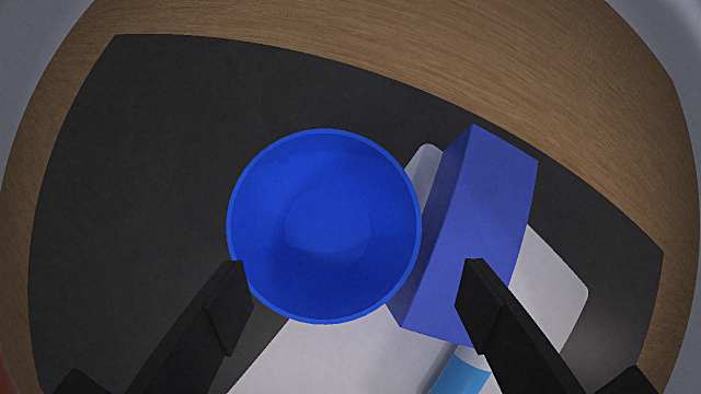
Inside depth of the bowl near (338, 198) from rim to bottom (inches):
2.5 inches
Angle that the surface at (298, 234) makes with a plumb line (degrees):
90 deg
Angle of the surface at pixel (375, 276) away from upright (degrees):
26 deg
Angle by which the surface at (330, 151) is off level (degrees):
70 deg
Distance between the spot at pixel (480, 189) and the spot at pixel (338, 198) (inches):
5.1 inches
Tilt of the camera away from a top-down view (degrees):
10 deg
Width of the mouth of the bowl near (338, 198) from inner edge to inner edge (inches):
5.4 inches
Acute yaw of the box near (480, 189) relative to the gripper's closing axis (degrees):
66 deg
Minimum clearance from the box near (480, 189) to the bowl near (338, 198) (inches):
0.3 inches
